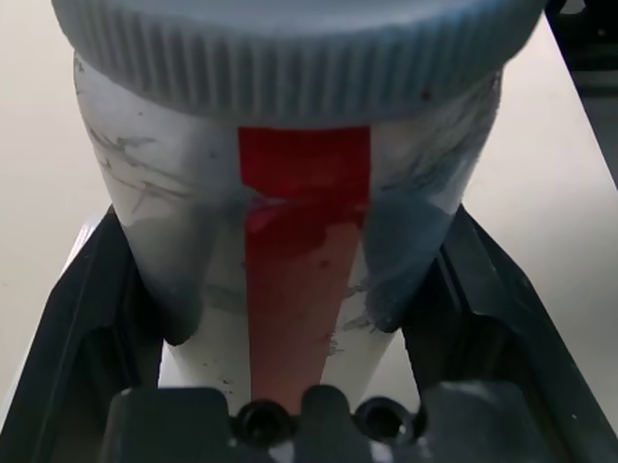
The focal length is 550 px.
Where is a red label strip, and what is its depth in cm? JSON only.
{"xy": [304, 239], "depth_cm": 6.5}
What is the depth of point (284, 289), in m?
0.07
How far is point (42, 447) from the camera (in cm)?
6.4
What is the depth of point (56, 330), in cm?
7.8
